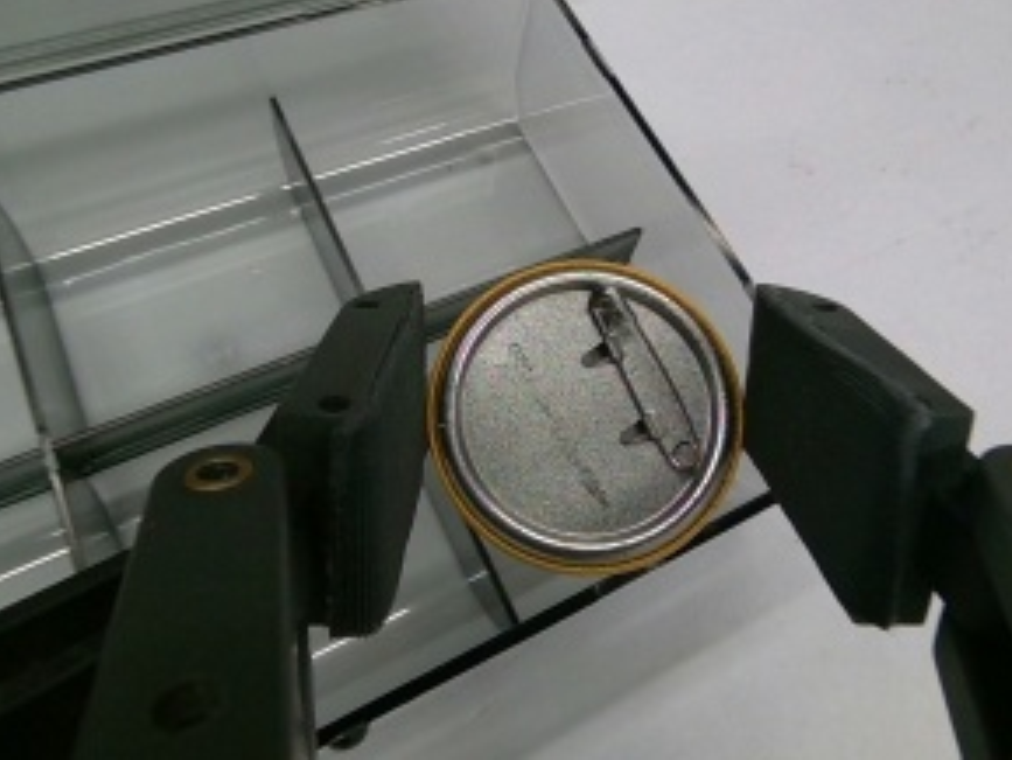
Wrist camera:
Operator: What gripper opening do I need for the round pin badge?
Robot: 40 millimetres.
